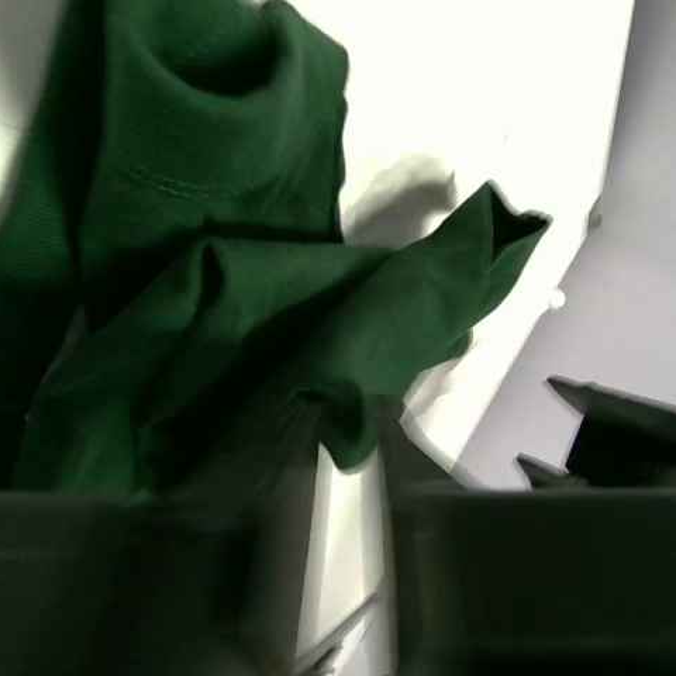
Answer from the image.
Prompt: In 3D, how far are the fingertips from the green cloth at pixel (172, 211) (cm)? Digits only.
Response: 6.6

